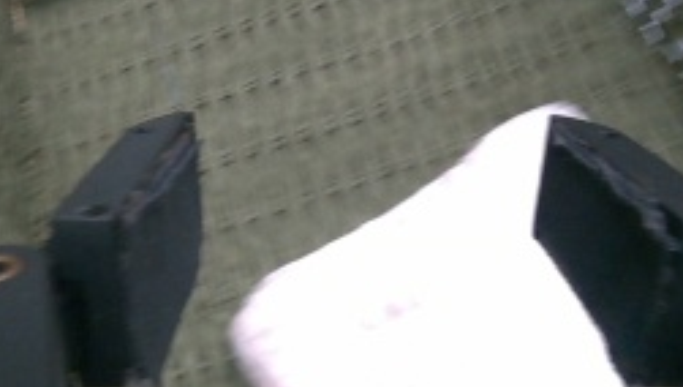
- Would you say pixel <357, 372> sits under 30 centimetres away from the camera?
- Yes.
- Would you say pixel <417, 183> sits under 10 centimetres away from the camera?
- No.
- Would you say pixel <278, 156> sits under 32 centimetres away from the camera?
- Yes.
